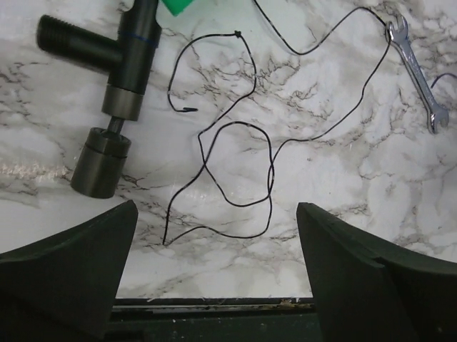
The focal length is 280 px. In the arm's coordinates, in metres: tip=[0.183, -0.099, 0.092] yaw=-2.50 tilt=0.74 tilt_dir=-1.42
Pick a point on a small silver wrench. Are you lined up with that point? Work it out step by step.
Small silver wrench: pixel (438, 114)
Going straight down, the gripper lands at: (182, 176)
Error right in the image ≈ 0.297 m
Error up in the image ≈ 0.044 m
Image right, in the arm's axes = (cos(yaw), sin(yaw)) = (cos(-2.50), sin(-2.50)) = (-0.801, -0.598)
Image up, in the arm's axes = (-sin(yaw), cos(yaw)) = (0.598, -0.801)
Move = error right × image right + error up × image up = 0.297 × (-0.801, -0.598) + 0.044 × (0.598, -0.801) = (-0.212, -0.213) m
Goal = tip + move = (0.183, -0.099) + (-0.212, -0.213) = (-0.029, -0.312) m
Length of the move = √((-0.212)² + (-0.213)²) = 0.301 m
Lined up (within 0.02 m)? 0.301 ≥ 0.02, so no
